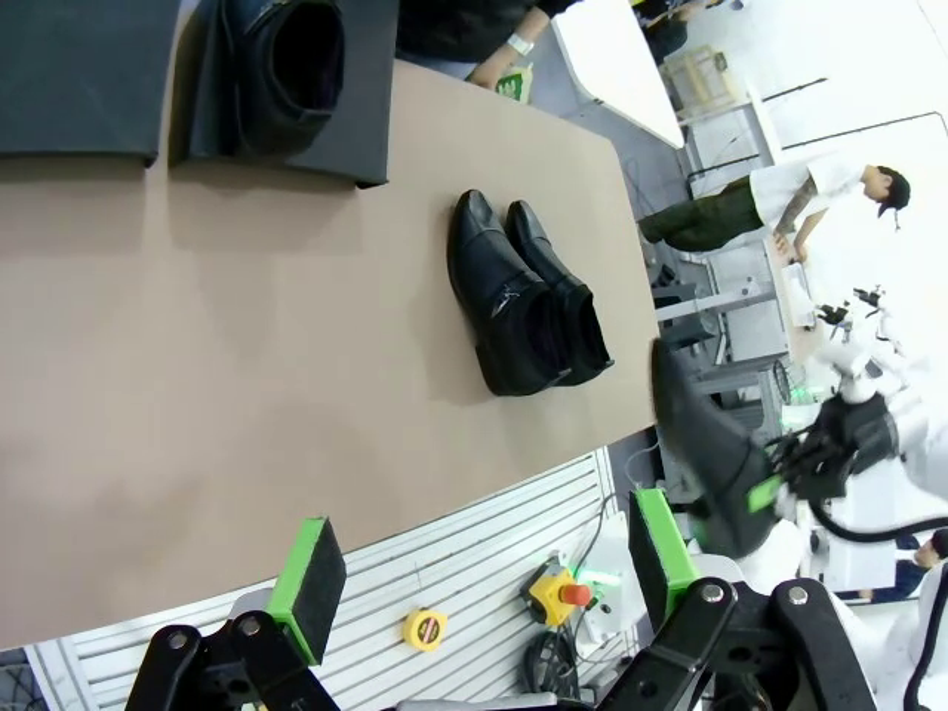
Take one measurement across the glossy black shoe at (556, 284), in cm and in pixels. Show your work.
Actual size ≈ 25.9 cm
Endpoints: (529, 206), (590, 378)
Apparent size = sqrt((590 - 529)^2 + (378 - 206)^2) = 182 px
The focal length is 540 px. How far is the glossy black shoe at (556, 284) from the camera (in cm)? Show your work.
Distance from the camera = focal length * actual size / apparent size = 540 * 25.9 / 182 = 76.8 cm
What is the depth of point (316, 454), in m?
0.499
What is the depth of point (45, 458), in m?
0.318
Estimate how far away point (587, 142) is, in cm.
99.1
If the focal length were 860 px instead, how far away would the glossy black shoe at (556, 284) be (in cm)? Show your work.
Distance from the camera = focal length * actual size / apparent size = 860 * 25.9 / 182 = 122.4 cm
